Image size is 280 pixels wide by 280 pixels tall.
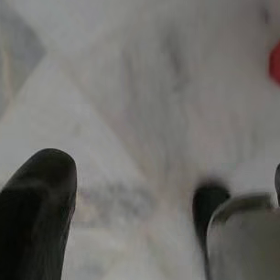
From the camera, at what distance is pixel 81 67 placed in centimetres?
66.0

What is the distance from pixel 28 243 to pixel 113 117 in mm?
591

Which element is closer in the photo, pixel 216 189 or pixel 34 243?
pixel 34 243

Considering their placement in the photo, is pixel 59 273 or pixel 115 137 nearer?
pixel 59 273

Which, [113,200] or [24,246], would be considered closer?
[24,246]

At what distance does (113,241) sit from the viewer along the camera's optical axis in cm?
65.0

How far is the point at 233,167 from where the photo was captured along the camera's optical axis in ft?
2.04

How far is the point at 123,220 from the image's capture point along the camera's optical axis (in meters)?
0.65

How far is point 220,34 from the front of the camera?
62.9 cm

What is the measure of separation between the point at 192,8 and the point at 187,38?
0.171ft

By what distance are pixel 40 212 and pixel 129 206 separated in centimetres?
58.5

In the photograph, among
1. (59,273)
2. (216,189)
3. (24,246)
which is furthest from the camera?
(216,189)

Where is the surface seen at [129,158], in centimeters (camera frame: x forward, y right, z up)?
(64.7, -1.9, -3.1)

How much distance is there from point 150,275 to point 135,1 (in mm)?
476

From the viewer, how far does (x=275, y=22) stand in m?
0.61

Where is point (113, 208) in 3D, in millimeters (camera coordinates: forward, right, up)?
(650, -46, -120)

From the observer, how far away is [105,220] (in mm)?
651

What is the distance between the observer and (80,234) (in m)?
0.66

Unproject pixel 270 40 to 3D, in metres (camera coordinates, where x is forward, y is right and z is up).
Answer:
(0.616, 0.217, 0.165)

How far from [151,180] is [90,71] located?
0.715 ft

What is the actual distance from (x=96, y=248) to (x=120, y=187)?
0.12 meters

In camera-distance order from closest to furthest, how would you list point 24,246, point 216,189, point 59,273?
point 24,246
point 59,273
point 216,189

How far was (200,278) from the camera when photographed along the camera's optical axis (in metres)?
0.63
